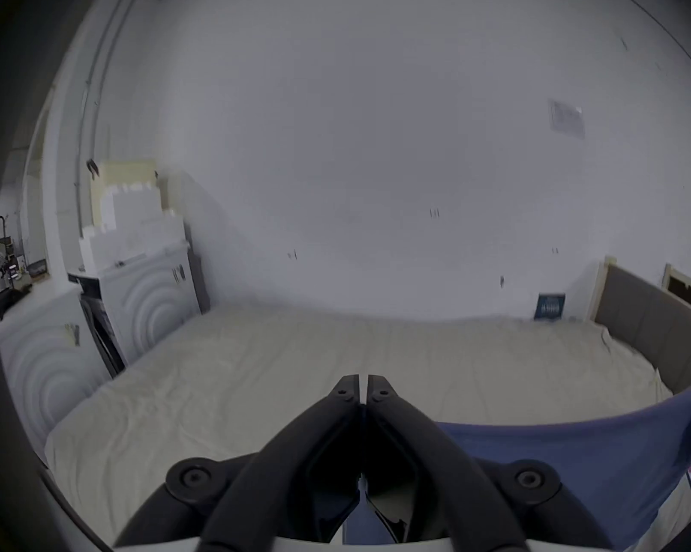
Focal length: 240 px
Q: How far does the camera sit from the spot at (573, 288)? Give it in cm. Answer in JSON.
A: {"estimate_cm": 85.1}
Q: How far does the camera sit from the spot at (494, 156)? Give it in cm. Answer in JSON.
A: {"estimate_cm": 79.7}
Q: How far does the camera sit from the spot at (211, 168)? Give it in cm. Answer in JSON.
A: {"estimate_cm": 109.7}
